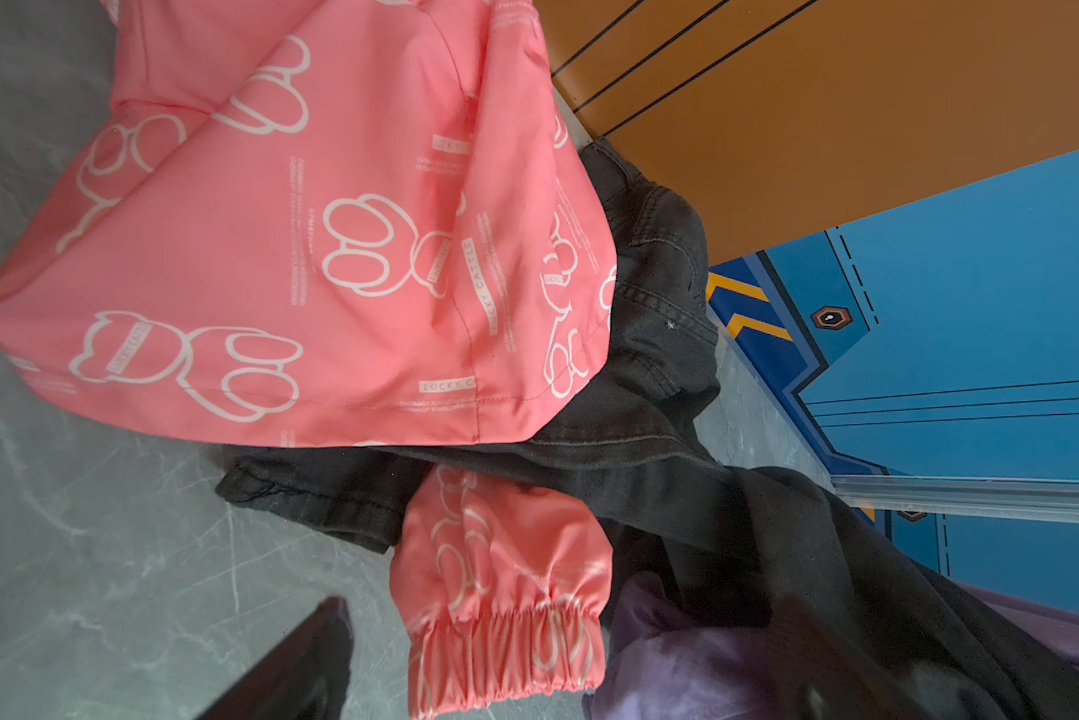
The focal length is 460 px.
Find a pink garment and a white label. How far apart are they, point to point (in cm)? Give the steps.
Pink garment: at (312, 257), depth ≈ 17.9 cm
White label: at (452, 384), depth ≈ 21.6 cm
Difference across the image ≈ 6.6 cm
Depth difference = 21.6 - 17.9 = 3.7 cm
Distance = sqrt(difference across the image^2 + depth difference^2) = sqrt(6.6^2 + 3.7^2) = 7.6 cm
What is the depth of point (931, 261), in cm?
47.7
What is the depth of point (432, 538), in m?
0.205
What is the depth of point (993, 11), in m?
0.313
